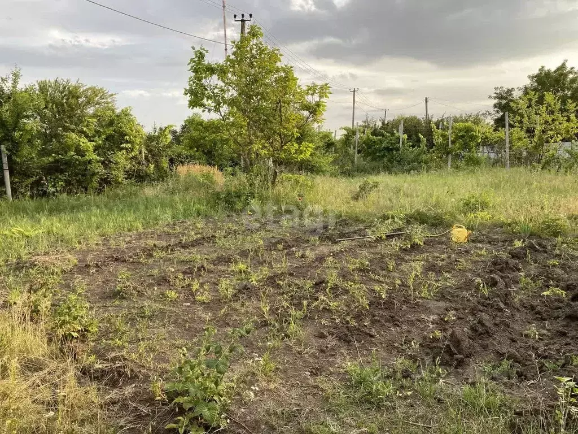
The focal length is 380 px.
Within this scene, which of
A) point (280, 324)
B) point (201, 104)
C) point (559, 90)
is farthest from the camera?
point (559, 90)

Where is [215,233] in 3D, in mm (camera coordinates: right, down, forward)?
(-1127, 255, 5766)

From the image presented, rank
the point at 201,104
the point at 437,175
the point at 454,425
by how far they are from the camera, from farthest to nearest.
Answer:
the point at 437,175 > the point at 201,104 > the point at 454,425

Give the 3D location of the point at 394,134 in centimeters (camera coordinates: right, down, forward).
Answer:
(539, -421, 1930)

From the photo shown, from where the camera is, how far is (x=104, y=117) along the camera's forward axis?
394 inches

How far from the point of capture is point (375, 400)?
6.96 feet

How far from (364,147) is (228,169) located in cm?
1204

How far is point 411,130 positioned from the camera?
28.5 m

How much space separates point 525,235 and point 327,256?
270 cm

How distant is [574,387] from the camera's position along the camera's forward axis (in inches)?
75.7

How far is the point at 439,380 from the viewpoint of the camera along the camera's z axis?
2.30 metres

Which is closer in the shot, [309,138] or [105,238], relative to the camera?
[105,238]

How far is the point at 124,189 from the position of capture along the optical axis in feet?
32.7

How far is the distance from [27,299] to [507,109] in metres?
27.6

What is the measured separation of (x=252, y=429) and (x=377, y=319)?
1443 millimetres

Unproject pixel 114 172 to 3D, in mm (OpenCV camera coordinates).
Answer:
(-4574, -1164, 9898)

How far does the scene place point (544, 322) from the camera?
9.62 feet

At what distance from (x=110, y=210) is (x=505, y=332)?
6902 millimetres

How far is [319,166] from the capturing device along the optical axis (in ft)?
53.0

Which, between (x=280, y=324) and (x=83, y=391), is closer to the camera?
(x=83, y=391)

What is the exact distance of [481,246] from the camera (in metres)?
4.77

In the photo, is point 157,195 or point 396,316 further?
point 157,195

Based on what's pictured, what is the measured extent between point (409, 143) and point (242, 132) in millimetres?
12252
